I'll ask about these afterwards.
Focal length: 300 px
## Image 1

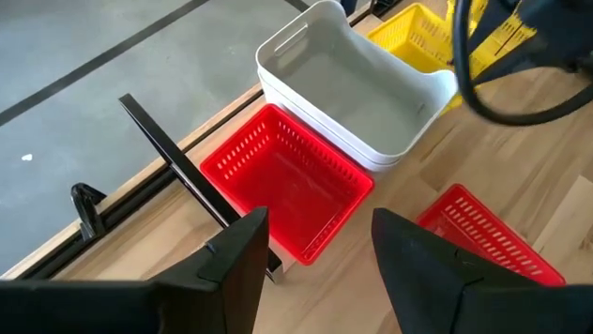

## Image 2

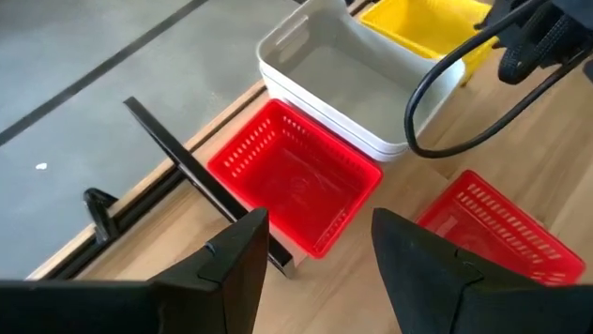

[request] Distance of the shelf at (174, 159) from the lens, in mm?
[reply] 293
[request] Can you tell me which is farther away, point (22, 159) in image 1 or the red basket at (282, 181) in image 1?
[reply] point (22, 159) in image 1
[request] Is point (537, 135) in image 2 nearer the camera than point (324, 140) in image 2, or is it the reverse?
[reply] point (324, 140) in image 2
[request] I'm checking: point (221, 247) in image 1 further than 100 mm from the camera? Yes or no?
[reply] No
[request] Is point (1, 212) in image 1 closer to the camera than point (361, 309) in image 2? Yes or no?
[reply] No
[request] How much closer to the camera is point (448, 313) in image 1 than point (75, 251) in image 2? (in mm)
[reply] 324
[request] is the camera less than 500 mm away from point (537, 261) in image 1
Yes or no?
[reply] Yes
